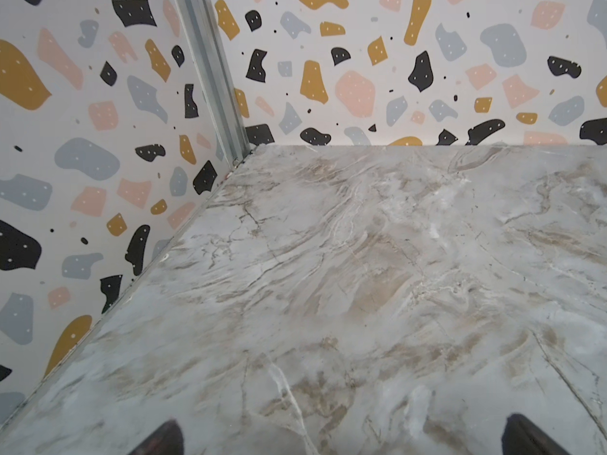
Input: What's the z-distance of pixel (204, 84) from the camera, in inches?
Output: 19.4in
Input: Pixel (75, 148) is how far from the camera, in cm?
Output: 33.5cm
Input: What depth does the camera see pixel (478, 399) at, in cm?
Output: 17.4cm
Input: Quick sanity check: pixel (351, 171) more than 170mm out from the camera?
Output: yes
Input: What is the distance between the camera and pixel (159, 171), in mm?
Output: 425mm
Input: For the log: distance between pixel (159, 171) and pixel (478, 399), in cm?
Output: 40.4cm
